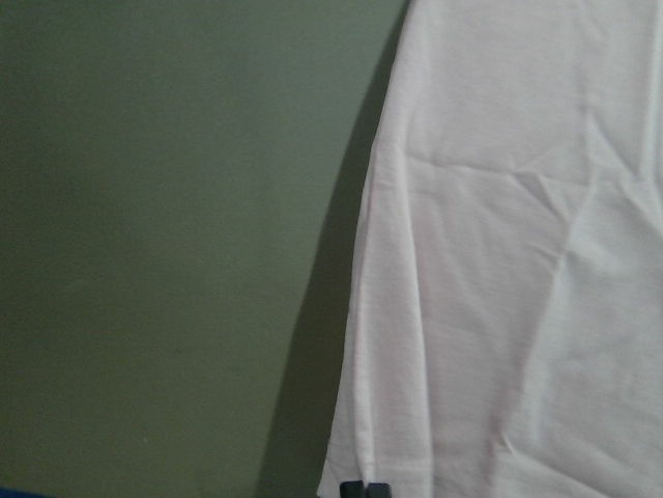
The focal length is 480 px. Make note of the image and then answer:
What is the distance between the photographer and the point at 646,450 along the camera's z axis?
21.6 cm

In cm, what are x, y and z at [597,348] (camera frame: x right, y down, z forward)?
(11.7, 4.2, 21.2)

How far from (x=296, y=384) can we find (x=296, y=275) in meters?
0.04

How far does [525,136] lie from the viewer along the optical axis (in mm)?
206

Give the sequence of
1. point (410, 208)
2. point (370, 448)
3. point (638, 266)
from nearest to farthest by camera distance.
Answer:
point (370, 448) → point (410, 208) → point (638, 266)

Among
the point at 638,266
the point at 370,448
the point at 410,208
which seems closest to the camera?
the point at 370,448

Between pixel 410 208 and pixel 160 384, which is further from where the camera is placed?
pixel 410 208

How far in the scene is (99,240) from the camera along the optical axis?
0.558ft

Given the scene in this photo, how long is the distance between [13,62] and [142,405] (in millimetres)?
127

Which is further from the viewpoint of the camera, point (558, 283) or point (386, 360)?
point (558, 283)

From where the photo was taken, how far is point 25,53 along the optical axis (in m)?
0.17

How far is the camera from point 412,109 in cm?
19.5

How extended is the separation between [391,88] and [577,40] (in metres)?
0.09

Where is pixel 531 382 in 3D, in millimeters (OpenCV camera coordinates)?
(85, 55, 205)

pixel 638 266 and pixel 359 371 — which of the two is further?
pixel 638 266

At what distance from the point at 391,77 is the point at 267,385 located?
0.427 ft

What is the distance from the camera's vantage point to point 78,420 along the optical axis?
0.17m

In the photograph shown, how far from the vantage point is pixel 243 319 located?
180 millimetres

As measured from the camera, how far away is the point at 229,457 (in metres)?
0.18

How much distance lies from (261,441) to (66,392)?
0.07m

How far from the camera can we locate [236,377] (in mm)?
180

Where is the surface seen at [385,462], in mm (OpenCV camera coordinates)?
(19, 74, 171)

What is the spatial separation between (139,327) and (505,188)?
0.508 feet
